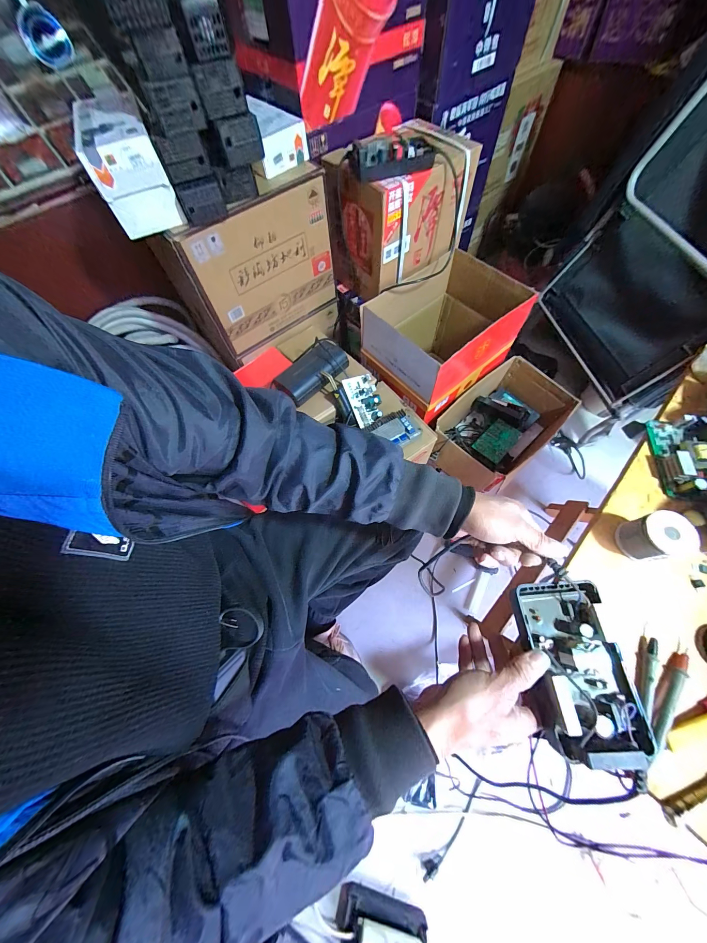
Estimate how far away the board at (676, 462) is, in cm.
42.3
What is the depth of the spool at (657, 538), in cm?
37.0
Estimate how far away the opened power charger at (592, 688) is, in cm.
31.3
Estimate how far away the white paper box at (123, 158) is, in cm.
56.0
